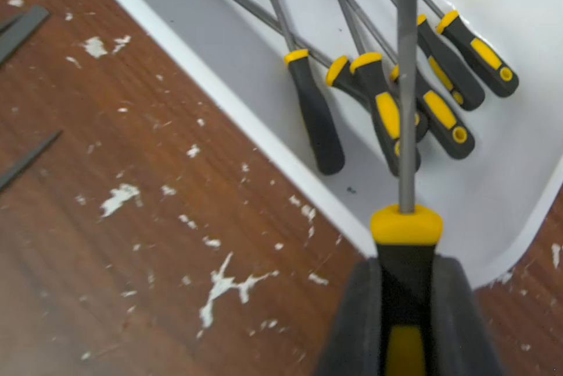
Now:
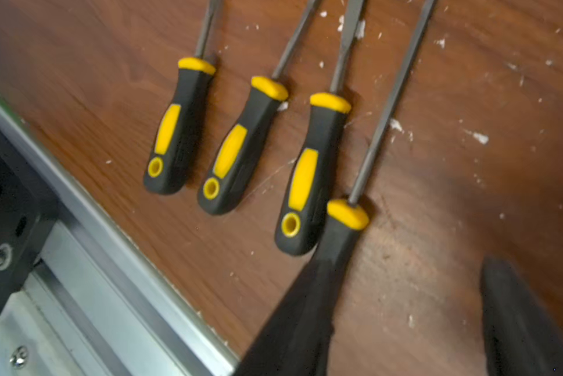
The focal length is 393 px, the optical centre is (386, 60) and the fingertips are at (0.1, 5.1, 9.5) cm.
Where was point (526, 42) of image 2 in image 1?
[71, 271]
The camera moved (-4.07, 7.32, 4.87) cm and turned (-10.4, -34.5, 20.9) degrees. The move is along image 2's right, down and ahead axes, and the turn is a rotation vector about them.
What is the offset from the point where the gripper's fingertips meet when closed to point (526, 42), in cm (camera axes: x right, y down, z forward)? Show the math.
Match in image 1: (71, 271)
Lens distortion: small, but non-square pixels can throw off triangulation
Estimated depth ~ 15.9 cm
Right of the camera = (x - centre x) * depth / focal length = (526 - 386) * 15.9 / 393 = 5.7 cm
Down from the camera = (y - centre y) * depth / focal length = (42 - 60) * 15.9 / 393 = -0.7 cm
Offset = (right, down, depth) - fingertips = (5.7, -0.7, 15.9) - (0.1, 5.1, 9.5) = (5.6, -5.8, 6.4) cm
Between the fingers? no
